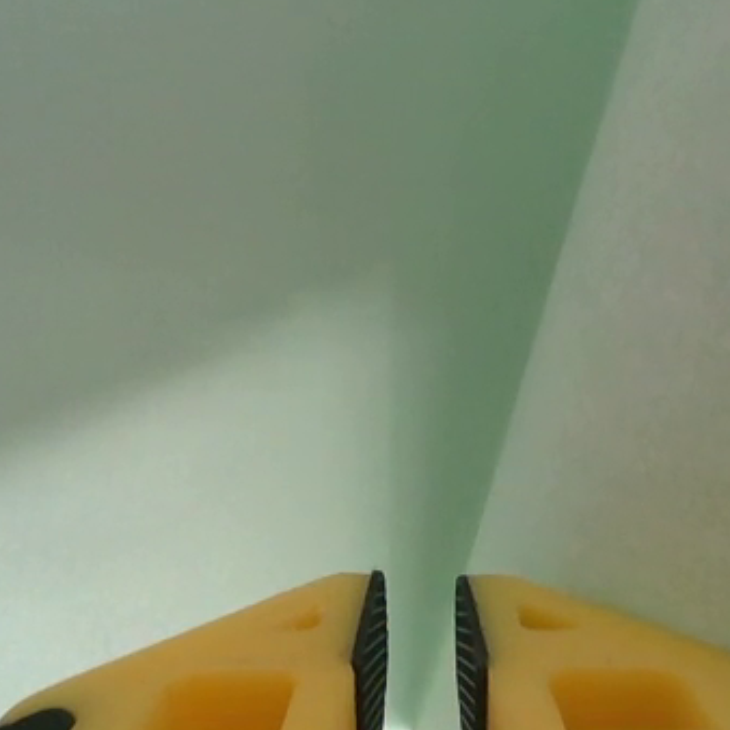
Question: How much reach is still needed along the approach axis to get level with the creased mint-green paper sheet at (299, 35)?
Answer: 0.05 m.

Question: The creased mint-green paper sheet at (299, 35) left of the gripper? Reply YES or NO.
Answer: YES.

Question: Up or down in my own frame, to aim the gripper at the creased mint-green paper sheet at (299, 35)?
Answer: Up.

